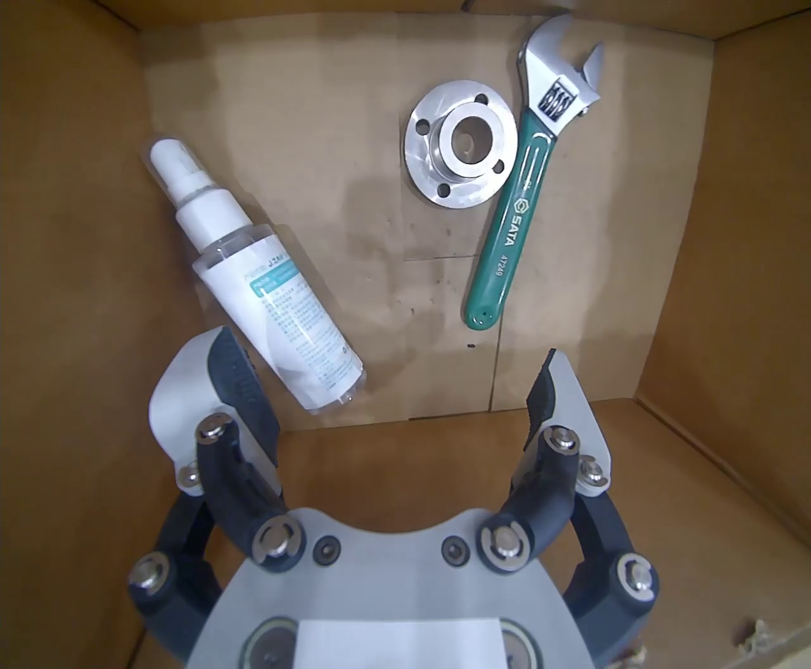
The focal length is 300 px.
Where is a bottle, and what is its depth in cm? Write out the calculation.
Location: (243, 263)
Opposite edges: (151, 144), (350, 399)
Size in the image = sqrt((350 - 151)^2 + (399 - 144)^2) = 323 px
Real size: about 13.6 cm
Distance = focal length * real size / size in the image = 300 * 13.6 / 323 = 12.6 cm
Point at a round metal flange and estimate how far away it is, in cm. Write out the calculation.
Location: (460, 142)
Opposite edges: (403, 144), (516, 144)
Size in the image = 516 - 403 = 113 px
Real size: about 5.5 cm
Distance = focal length * real size / size in the image = 300 * 5.5 / 113 = 14.6 cm
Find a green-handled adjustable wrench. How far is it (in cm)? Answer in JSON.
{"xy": [559, 94], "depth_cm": 13.5}
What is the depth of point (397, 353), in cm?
19.2
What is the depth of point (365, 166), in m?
0.149
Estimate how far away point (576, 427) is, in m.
0.090
